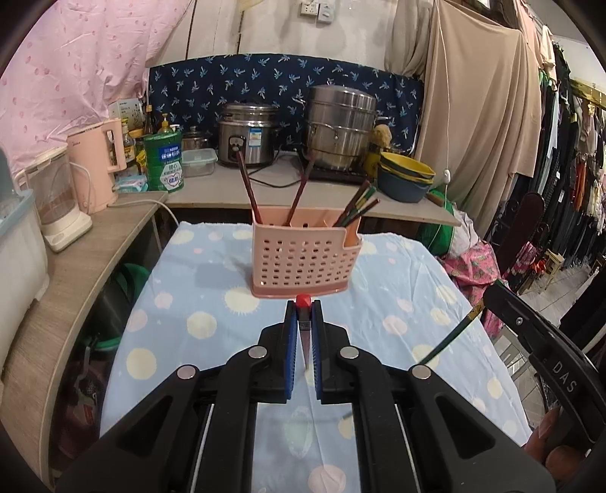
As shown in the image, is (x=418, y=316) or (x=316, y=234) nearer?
(x=316, y=234)

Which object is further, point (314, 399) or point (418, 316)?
point (418, 316)

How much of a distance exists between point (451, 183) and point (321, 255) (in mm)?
1256

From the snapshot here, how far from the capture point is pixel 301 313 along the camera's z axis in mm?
124

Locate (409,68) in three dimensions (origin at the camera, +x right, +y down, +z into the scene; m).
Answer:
(0.575, -0.956, 0.890)

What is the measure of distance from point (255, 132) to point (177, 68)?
63.3cm

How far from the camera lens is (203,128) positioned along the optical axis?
1.033m

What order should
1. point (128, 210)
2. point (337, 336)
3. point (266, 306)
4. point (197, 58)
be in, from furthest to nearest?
point (197, 58) > point (128, 210) > point (266, 306) > point (337, 336)

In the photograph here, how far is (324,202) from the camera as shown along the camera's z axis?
2.359ft

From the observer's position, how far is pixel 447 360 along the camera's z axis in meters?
0.319

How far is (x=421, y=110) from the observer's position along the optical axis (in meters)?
0.972

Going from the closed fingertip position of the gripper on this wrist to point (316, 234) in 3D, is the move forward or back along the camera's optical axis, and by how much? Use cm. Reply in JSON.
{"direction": "forward", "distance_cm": 21.3}

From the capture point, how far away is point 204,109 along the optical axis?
961mm

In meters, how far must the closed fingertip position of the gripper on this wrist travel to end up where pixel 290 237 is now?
0.212

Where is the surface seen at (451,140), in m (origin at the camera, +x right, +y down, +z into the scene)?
(0.805, -0.574, 0.989)

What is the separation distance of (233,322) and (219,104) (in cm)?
107.6

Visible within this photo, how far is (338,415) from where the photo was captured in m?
0.245

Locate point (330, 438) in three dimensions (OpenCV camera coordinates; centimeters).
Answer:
(3.3, 24.1, 21.7)

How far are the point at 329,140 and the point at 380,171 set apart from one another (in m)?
0.240

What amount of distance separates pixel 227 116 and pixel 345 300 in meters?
0.794

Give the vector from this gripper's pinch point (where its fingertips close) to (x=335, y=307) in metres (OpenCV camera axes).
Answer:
(0.057, 0.076, 0.274)

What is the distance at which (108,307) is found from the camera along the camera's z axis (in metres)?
0.443

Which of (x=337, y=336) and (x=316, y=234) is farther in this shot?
(x=316, y=234)

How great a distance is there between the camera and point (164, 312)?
1.064 feet

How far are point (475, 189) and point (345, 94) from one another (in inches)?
39.55

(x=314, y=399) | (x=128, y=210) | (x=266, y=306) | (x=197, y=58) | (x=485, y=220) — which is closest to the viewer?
(x=314, y=399)

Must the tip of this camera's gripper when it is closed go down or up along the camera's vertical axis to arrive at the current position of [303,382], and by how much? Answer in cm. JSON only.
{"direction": "down", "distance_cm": 15.3}
